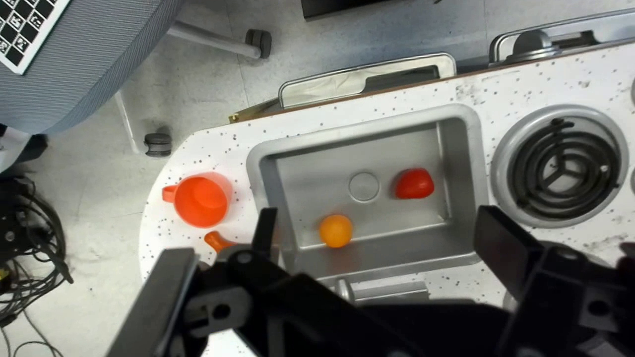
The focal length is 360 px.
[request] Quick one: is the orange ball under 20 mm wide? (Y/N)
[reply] N
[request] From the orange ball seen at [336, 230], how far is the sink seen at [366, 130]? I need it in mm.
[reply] 137 mm
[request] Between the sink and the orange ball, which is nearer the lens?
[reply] The sink
